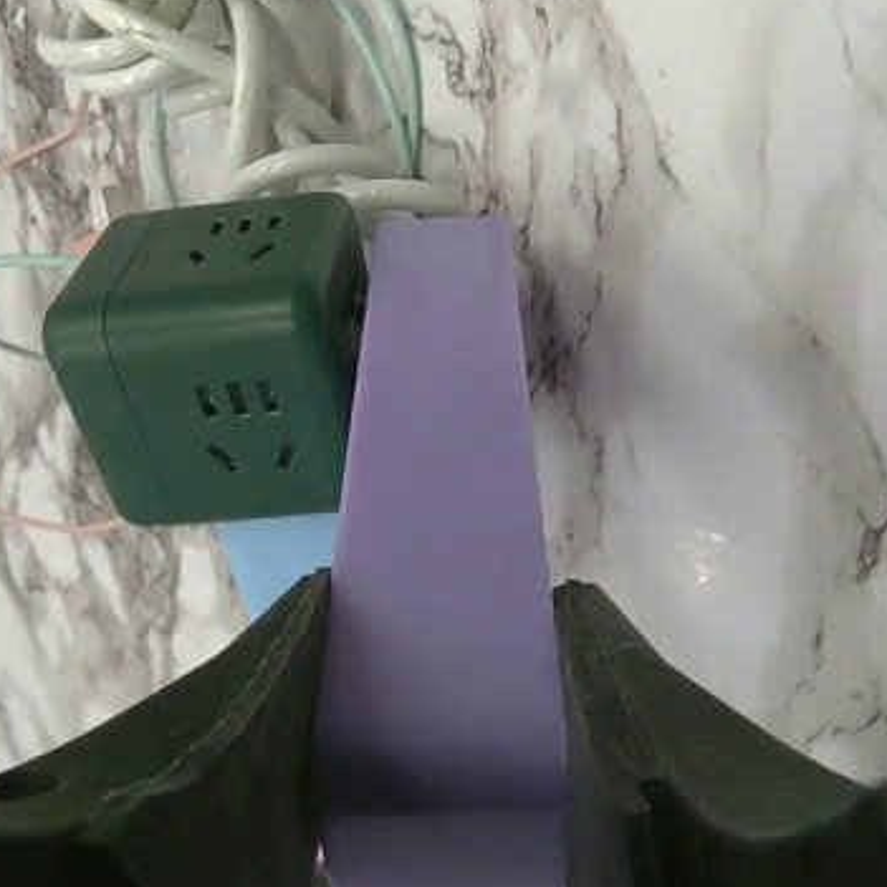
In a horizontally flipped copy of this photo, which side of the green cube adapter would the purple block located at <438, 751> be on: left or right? left
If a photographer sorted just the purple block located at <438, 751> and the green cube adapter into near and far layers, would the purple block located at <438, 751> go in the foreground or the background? the foreground
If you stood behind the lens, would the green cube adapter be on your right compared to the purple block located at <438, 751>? no
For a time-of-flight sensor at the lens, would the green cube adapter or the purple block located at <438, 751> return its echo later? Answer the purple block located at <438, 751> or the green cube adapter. the green cube adapter
